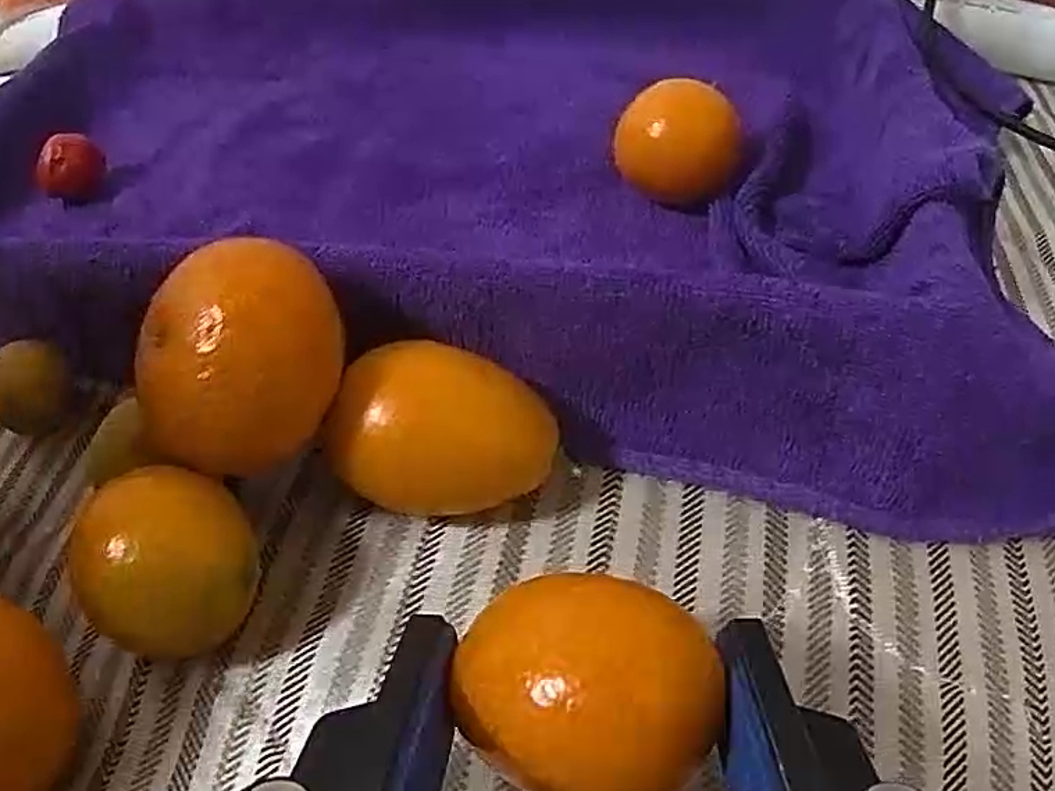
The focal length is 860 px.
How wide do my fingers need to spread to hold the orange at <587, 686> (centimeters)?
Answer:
The orange at <587, 686>: about 3.5 centimeters.
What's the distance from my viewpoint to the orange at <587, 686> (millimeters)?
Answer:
I'd say 99 millimeters.
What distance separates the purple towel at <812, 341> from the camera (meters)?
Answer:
I'd say 0.142 meters.
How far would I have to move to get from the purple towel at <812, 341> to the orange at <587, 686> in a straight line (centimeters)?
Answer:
Best guess: 7.3 centimeters.
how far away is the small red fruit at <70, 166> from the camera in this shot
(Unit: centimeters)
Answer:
24.0 centimeters from the camera.
